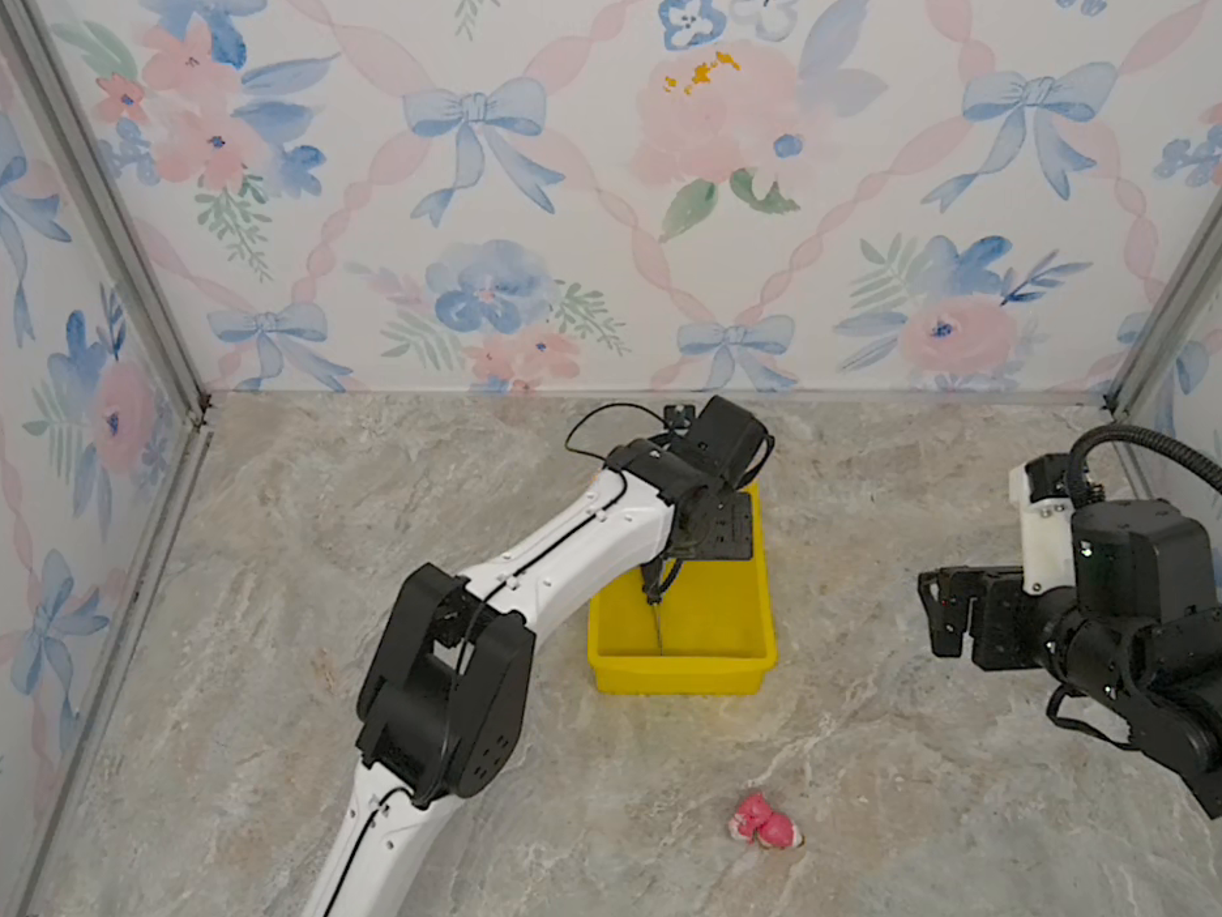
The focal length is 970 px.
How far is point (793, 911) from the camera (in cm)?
84.6
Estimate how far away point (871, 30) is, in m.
0.913
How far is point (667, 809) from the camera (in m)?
0.901
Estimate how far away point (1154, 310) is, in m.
1.144
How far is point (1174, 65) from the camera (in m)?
0.930
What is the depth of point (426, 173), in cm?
102.4
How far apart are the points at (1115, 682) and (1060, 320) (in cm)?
74.0
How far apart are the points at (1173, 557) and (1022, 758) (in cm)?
47.3
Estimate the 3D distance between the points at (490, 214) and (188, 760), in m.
0.635
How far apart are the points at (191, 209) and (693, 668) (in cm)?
72.2
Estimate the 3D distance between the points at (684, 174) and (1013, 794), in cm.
69.8
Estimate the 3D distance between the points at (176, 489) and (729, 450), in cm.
73.5
